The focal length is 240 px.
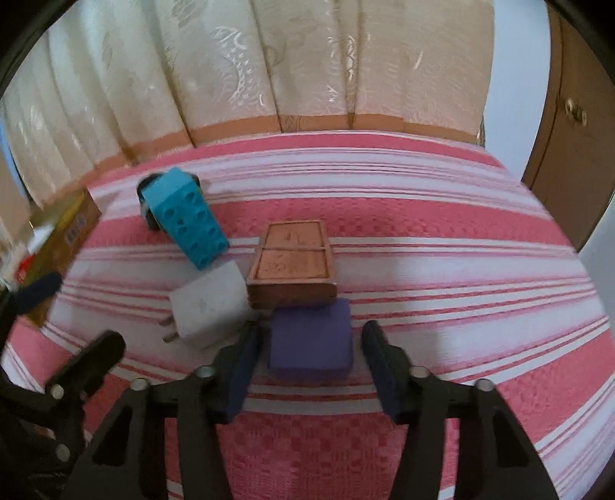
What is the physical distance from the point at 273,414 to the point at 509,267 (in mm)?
205

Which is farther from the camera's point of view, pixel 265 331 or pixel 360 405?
pixel 265 331

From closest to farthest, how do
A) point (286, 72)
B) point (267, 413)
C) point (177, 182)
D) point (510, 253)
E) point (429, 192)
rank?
1. point (267, 413)
2. point (177, 182)
3. point (510, 253)
4. point (429, 192)
5. point (286, 72)

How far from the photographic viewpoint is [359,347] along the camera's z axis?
4.74 inches

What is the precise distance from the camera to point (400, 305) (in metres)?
0.135

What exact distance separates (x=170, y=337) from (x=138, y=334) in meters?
0.029

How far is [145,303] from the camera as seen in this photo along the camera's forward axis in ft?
0.470

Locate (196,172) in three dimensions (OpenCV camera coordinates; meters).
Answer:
(-0.148, -0.120, 0.266)

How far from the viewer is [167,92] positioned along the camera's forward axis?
24.4 centimetres

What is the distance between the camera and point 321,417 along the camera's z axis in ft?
0.321

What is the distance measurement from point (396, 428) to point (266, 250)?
0.119 metres

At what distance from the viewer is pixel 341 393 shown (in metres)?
0.105

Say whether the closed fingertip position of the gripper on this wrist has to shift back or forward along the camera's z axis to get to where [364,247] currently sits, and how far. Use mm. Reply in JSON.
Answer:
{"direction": "forward", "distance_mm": 38}

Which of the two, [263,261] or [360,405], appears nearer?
[360,405]

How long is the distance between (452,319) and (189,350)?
0.530 feet

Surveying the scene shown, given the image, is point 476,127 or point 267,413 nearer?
point 267,413

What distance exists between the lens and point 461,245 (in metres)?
0.165

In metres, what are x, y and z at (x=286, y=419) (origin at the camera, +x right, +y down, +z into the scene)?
(-0.012, 0.075, 0.098)

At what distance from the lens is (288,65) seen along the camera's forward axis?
250 millimetres

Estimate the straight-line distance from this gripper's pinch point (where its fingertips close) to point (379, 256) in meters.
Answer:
0.071

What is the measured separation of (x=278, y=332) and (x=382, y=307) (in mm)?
65

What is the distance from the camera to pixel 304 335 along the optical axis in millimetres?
107

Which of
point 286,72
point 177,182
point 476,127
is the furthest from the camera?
point 476,127

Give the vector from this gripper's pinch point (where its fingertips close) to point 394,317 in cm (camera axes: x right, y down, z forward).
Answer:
(4.9, -0.6, 0.1)

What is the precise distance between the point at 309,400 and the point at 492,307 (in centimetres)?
13.4

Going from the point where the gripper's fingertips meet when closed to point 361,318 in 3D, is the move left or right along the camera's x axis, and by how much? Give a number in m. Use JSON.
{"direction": "right", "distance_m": 0.029}

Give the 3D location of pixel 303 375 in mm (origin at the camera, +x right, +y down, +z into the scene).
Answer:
(-3, 52, 103)
